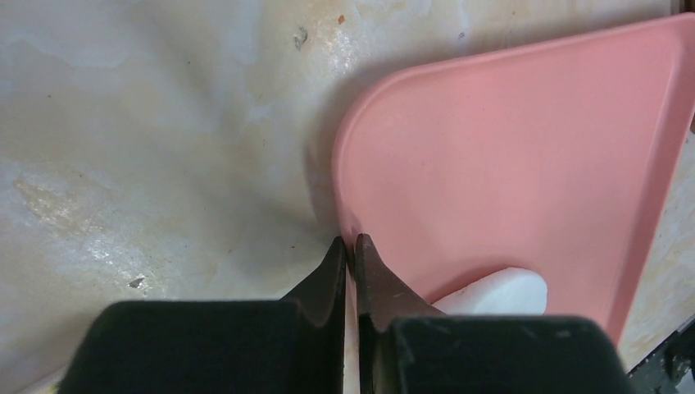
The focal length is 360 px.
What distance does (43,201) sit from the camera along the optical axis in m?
0.103

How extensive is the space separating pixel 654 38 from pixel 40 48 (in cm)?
25.7

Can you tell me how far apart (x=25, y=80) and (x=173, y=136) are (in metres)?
0.037

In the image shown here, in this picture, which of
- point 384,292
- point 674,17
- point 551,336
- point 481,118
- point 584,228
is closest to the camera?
point 551,336

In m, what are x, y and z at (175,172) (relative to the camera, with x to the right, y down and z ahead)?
(-0.058, -0.008, 0.115)

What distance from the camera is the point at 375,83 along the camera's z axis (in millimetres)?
131

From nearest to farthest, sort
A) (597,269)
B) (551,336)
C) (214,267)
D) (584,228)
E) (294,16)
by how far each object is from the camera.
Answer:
(551,336), (294,16), (214,267), (584,228), (597,269)

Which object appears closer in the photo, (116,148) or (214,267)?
(116,148)

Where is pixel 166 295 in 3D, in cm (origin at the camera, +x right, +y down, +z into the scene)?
(-6.8, 3.6, 12.9)

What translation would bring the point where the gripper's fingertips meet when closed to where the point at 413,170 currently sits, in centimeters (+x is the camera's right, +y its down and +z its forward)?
(2.5, -3.1, 0.1)

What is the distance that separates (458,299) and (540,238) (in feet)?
0.220

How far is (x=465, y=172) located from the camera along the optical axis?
0.534 ft

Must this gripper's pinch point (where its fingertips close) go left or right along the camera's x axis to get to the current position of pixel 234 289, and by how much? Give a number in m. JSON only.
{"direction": "left", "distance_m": 0.047}

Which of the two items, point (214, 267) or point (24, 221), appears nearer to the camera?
point (24, 221)

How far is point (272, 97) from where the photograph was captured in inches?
4.68

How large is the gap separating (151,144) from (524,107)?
0.153m

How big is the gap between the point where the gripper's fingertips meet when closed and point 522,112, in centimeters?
9.9

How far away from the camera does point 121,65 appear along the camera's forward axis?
0.324 feet

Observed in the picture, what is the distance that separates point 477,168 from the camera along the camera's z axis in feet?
0.540

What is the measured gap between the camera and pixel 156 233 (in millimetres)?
120

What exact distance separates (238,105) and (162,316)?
9.3cm

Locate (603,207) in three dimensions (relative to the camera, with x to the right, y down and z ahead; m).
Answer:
(0.159, 0.006, 0.223)

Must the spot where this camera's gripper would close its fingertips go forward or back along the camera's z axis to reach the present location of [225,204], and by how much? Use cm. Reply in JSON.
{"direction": "back", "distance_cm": 2.3}

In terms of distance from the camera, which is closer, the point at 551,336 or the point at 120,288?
the point at 551,336

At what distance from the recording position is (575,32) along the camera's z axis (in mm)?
164

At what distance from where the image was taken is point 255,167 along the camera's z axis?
0.412 feet

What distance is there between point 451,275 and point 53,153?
16.9 centimetres
